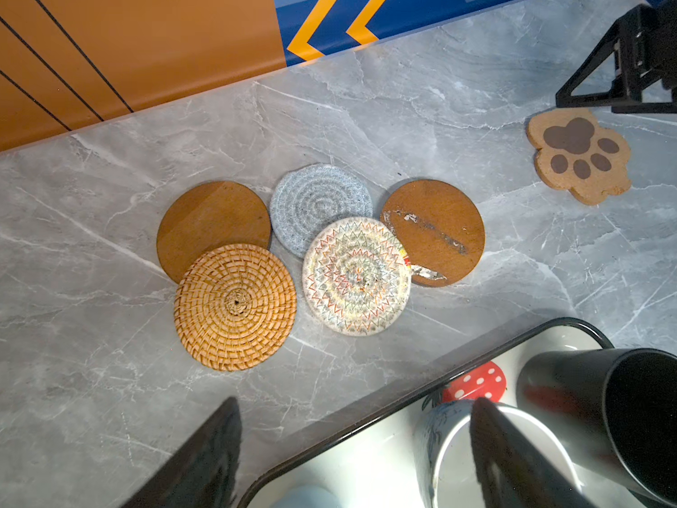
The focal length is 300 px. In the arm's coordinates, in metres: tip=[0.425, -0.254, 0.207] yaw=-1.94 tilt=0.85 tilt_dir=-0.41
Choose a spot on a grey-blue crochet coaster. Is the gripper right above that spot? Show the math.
Grey-blue crochet coaster: at (320, 203)
Going straight down, the gripper lands at: (344, 388)
Offset right in the image ≈ -0.027 m
Offset up in the image ≈ 0.171 m
Image right, in the arm's axes = (cos(yaw), sin(yaw)) = (cos(-1.94), sin(-1.94)) = (-0.361, -0.933)
Image up, in the arm's axes = (-sin(yaw), cos(yaw)) = (0.933, -0.361)
Move = offset right × image right + offset up × image up = -0.027 × (-0.361, -0.933) + 0.171 × (0.933, -0.361) = (0.169, -0.037) m
New position = tip + move = (0.425, -0.254) + (0.169, -0.037) = (0.594, -0.291) m
Distance to move = √(0.169² + (-0.037)²) = 0.173 m
Lined up (within 0.02 m)? 0.173 ≥ 0.02, so no
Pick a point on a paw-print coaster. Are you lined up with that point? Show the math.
Paw-print coaster: at (579, 154)
Going straight down, the gripper lands at: (344, 388)
Offset right in the image ≈ 0.271 m
Offset up in the image ≈ 0.229 m
Image right, in the arm's axes = (cos(yaw), sin(yaw)) = (cos(-1.94), sin(-1.94)) = (-0.361, -0.933)
Image up, in the arm's axes = (-sin(yaw), cos(yaw)) = (0.933, -0.361)
Move = offset right × image right + offset up × image up = 0.271 × (-0.361, -0.933) + 0.229 × (0.933, -0.361) = (0.116, -0.336) m
New position = tip + move = (0.425, -0.254) + (0.116, -0.336) = (0.541, -0.590) m
Distance to move = √(0.116² + (-0.336)²) = 0.355 m
Lined up (within 0.02 m)? 0.355 ≥ 0.02, so no
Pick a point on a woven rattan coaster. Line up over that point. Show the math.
Woven rattan coaster: at (235, 306)
Going straight down, the gripper lands at: (344, 388)
Offset right in the image ≈ -0.101 m
Offset up in the image ≈ 0.068 m
Image right, in the arm's axes = (cos(yaw), sin(yaw)) = (cos(-1.94), sin(-1.94)) = (-0.361, -0.933)
Image up, in the arm's axes = (-sin(yaw), cos(yaw)) = (0.933, -0.361)
Move = offset right × image right + offset up × image up = -0.101 × (-0.361, -0.933) + 0.068 × (0.933, -0.361) = (0.100, 0.070) m
New position = tip + move = (0.425, -0.254) + (0.100, 0.070) = (0.525, -0.184) m
Distance to move = √(0.100² + 0.070²) = 0.122 m
Already lined up (within 0.02 m)? 0.122 ≥ 0.02, so no
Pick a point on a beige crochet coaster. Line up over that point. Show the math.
Beige crochet coaster: at (357, 275)
Going straight down, the gripper lands at: (344, 388)
Offset right in the image ≈ 0.011 m
Offset up in the image ≈ 0.096 m
Image right, in the arm's axes = (cos(yaw), sin(yaw)) = (cos(-1.94), sin(-1.94)) = (-0.361, -0.933)
Image up, in the arm's axes = (-sin(yaw), cos(yaw)) = (0.933, -0.361)
Move = offset right × image right + offset up × image up = 0.011 × (-0.361, -0.933) + 0.096 × (0.933, -0.361) = (0.086, -0.045) m
New position = tip + move = (0.425, -0.254) + (0.086, -0.045) = (0.511, -0.299) m
Distance to move = √(0.086² + (-0.045)²) = 0.097 m
Already lined up (within 0.02 m)? 0.097 ≥ 0.02, so no
